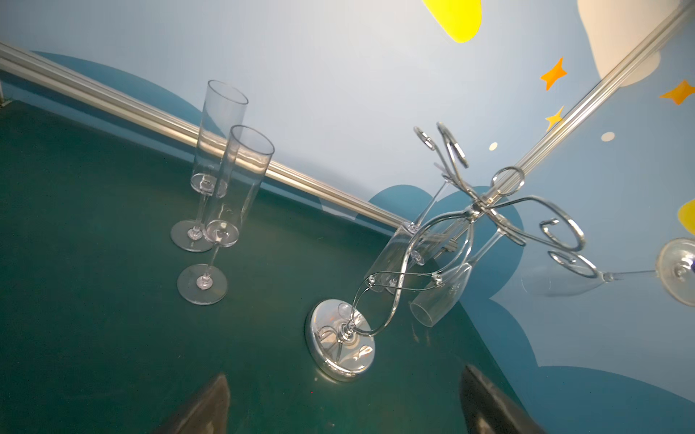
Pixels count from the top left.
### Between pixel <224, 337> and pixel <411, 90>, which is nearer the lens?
pixel <224, 337>

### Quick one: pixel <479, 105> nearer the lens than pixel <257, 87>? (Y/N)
N

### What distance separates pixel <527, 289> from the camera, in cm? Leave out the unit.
73.0

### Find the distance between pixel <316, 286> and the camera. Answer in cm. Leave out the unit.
50.1

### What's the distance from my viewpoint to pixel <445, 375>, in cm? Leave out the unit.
55.4

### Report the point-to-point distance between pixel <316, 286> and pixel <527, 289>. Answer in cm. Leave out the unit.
65.2

